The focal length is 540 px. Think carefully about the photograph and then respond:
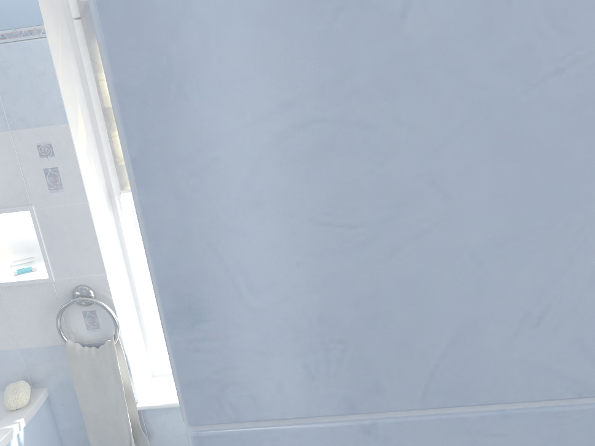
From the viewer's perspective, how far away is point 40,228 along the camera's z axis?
2.37 meters

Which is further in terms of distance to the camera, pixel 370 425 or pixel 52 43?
pixel 52 43

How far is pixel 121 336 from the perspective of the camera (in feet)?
8.25

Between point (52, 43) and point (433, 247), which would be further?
point (52, 43)

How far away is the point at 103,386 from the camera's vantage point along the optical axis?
2.51 m

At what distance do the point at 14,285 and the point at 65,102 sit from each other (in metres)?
0.88

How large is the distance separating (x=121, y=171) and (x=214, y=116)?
238cm

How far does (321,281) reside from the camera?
8.7 inches

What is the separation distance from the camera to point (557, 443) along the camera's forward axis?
238 mm

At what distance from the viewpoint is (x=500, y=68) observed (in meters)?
0.19

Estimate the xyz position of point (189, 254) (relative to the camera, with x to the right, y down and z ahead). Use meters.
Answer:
(-0.04, 0.01, 0.22)

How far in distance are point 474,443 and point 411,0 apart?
187 mm

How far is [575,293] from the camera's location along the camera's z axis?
22cm

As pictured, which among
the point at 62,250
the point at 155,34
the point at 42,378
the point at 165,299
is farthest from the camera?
the point at 42,378

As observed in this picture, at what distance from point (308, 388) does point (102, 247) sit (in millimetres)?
2338

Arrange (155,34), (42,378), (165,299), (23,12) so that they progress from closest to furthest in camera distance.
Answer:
(155,34), (165,299), (23,12), (42,378)

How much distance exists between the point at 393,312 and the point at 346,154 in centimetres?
7

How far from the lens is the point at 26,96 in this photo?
7.22 ft

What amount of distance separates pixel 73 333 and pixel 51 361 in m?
0.20

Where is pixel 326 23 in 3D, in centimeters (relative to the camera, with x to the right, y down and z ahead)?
(1, -7, 19)

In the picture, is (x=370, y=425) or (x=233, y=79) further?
(x=370, y=425)

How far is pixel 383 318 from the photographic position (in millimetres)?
224

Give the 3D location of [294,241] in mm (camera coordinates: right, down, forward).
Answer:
(-1, 7, 216)
